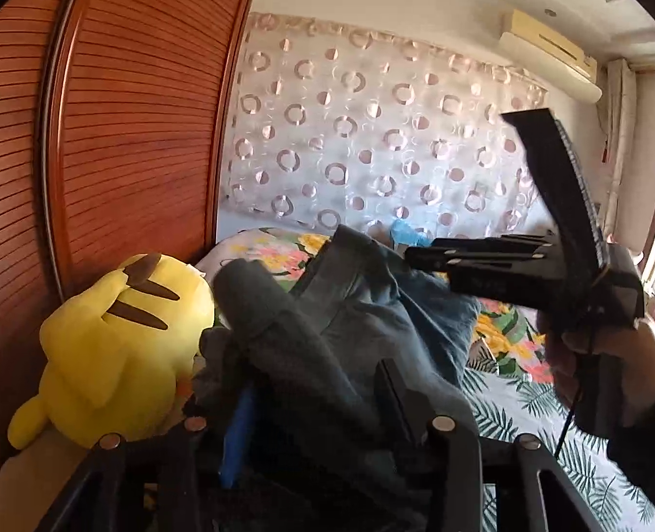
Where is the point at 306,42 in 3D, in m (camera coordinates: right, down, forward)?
(-0.130, -1.581, 1.680)

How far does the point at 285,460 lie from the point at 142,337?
35.8cm

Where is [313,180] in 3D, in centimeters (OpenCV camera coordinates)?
(-9.9, -60.6, 208.6)

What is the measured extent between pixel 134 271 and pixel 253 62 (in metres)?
2.021

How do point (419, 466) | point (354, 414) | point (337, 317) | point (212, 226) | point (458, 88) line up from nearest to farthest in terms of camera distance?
point (419, 466) → point (354, 414) → point (337, 317) → point (212, 226) → point (458, 88)

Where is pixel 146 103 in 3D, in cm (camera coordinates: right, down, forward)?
(-43.3, -41.0, 55.9)

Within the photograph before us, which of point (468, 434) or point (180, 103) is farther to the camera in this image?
point (180, 103)

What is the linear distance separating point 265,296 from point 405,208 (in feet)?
6.925

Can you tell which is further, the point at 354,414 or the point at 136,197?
the point at 136,197

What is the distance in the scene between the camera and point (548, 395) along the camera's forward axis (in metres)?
0.315

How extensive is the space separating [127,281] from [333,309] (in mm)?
420

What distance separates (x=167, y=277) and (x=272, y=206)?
1820 mm

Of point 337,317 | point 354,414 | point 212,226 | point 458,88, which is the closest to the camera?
point 354,414

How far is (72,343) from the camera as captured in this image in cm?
27.2

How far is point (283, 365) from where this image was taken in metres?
0.095

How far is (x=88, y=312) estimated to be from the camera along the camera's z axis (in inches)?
12.55

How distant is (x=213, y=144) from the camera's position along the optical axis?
965mm

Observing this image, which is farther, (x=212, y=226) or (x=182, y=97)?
(x=212, y=226)

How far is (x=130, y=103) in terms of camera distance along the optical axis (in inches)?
19.94

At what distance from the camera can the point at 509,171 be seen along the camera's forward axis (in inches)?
72.35

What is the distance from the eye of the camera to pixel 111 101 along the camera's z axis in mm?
445

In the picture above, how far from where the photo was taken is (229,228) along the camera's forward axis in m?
2.333

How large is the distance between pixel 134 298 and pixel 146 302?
0.076 feet
